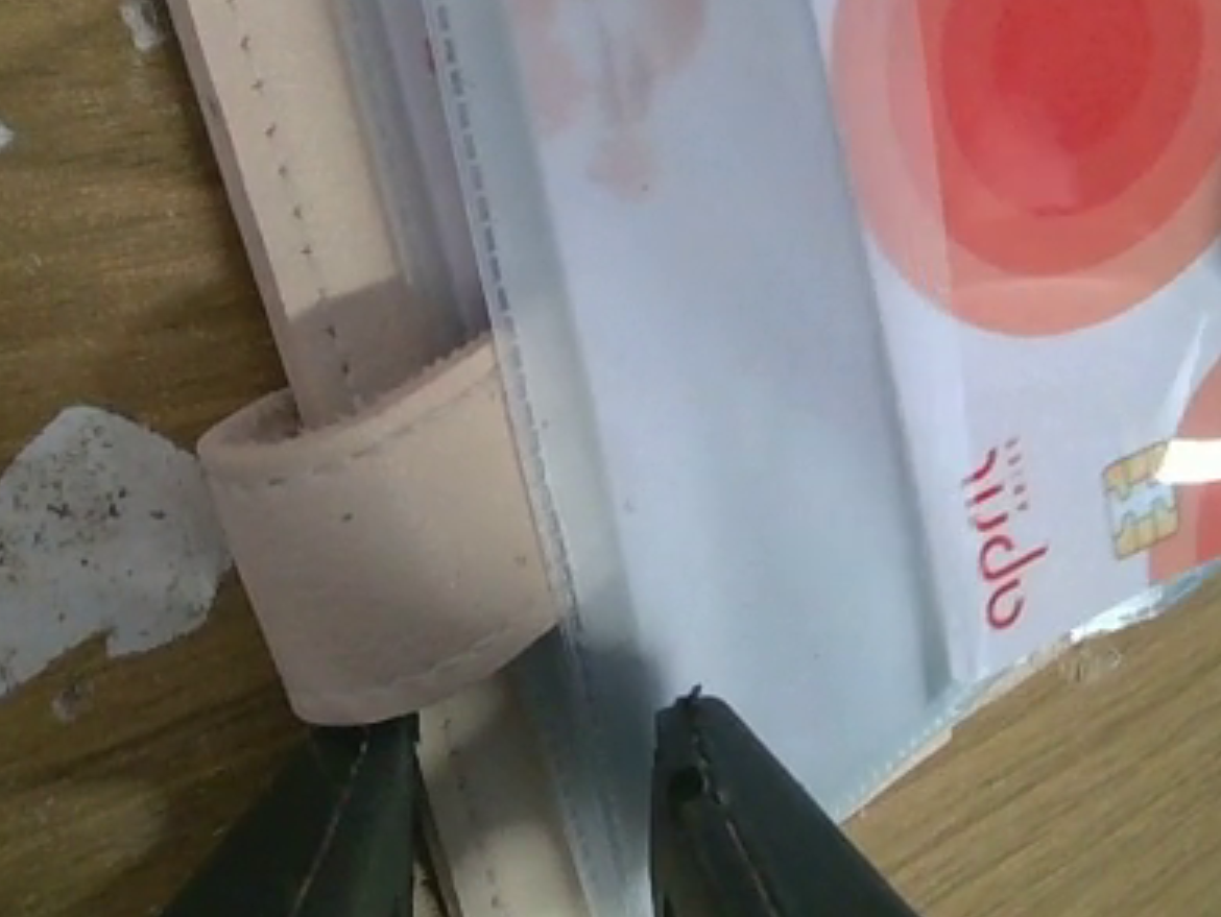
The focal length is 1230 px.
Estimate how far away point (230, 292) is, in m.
0.088
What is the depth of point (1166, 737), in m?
0.160
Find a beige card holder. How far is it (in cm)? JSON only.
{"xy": [370, 492], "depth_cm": 8.2}
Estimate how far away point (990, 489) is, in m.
0.117
